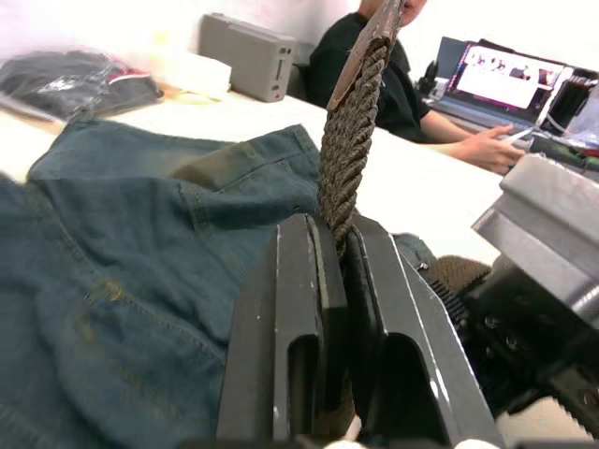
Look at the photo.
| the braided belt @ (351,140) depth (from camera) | 8 centimetres. |
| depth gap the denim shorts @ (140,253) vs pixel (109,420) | 10 centimetres. |
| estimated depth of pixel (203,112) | 58 centimetres. |
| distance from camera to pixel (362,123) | 8 centimetres. |
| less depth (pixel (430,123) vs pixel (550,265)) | Pixel (550,265). |
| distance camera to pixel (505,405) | 13 centimetres. |
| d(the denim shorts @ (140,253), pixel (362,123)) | 22 centimetres. |
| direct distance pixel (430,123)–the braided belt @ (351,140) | 110 centimetres. |
